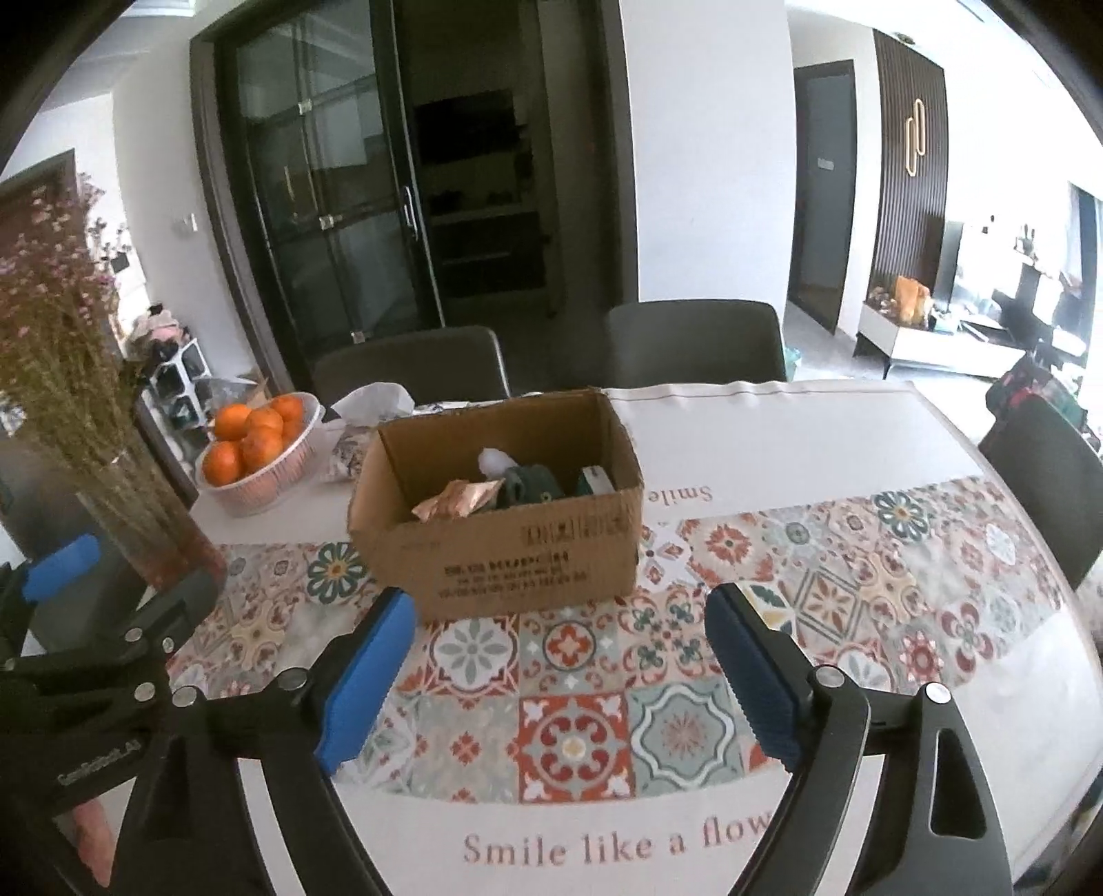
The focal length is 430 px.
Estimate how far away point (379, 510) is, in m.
0.38
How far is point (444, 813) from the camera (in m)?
0.26
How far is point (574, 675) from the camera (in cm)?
35.2
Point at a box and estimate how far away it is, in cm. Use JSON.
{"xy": [564, 552], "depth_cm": 34.3}
